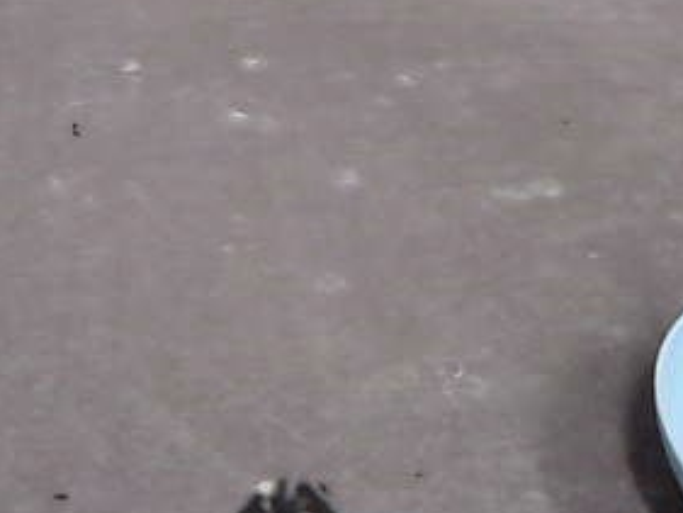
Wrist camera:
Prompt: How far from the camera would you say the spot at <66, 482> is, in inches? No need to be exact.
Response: Roughly 12 inches from the viewpoint.

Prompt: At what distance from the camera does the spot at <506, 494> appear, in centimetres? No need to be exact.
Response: Depth: 31 centimetres.

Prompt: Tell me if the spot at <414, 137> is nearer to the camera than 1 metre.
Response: Yep.

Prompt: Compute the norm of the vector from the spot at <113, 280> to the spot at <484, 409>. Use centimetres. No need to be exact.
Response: I get 14 centimetres.

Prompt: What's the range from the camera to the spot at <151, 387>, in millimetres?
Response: Its depth is about 337 millimetres.

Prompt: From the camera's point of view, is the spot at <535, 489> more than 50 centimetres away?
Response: Nope.

